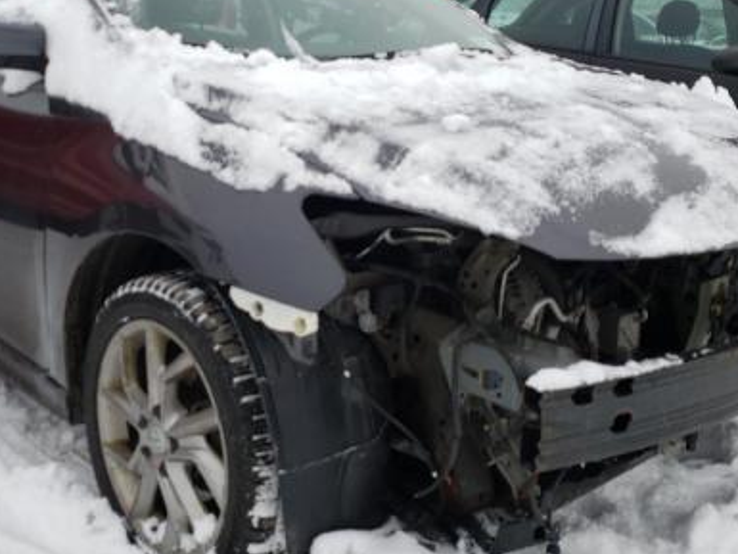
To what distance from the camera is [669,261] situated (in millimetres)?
2207

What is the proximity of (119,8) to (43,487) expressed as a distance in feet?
4.21

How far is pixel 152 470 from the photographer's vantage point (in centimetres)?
233

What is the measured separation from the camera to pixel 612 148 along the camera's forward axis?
211cm

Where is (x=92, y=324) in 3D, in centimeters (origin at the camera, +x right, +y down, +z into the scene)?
(-71, 12, 246)

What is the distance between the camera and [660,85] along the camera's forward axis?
2.96m

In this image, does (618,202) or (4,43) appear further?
(4,43)

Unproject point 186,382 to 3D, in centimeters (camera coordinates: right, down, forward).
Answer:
(-42, 25, 225)

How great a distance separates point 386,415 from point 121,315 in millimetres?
675

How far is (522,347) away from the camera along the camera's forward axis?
1.90 meters

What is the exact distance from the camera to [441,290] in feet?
6.68

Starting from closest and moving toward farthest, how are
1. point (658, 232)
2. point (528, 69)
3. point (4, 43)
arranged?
point (658, 232), point (4, 43), point (528, 69)

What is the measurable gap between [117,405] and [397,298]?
2.59 feet

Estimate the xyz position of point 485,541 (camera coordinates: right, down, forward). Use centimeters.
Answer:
(24, 54, 203)

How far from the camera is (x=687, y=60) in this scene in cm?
463

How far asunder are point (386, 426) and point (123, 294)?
0.69m

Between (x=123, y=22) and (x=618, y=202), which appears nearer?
(x=618, y=202)

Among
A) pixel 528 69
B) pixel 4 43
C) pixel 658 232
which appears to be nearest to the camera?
pixel 658 232

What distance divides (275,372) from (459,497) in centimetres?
46

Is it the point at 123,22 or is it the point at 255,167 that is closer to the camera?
the point at 255,167

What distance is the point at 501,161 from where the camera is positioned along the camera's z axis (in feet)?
6.38

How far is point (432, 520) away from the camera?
82.5 inches

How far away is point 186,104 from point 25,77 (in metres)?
0.60
